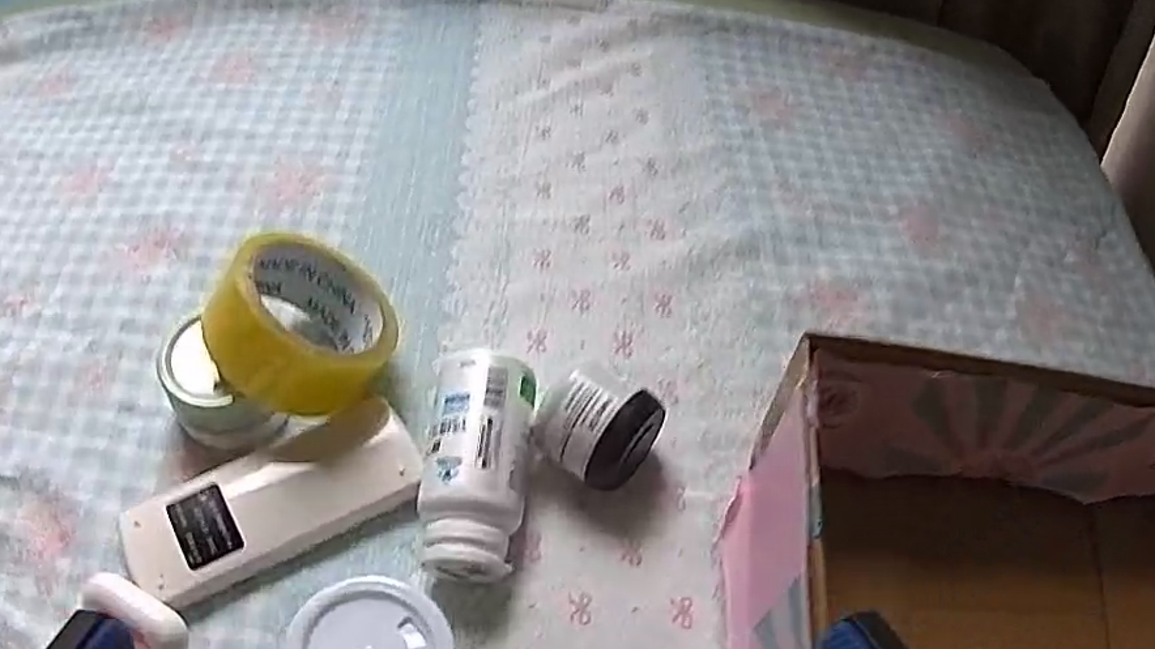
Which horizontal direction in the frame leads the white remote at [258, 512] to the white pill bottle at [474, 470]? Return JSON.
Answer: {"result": "right"}
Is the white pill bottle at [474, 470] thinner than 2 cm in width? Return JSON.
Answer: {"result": false}
